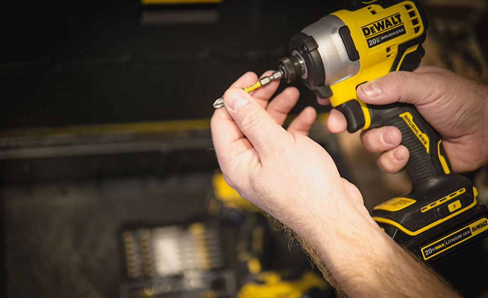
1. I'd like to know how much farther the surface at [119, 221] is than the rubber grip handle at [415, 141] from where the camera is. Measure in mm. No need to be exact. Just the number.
163
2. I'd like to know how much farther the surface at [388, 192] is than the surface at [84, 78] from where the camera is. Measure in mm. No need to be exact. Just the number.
130
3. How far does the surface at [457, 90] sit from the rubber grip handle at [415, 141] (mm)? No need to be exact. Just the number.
62
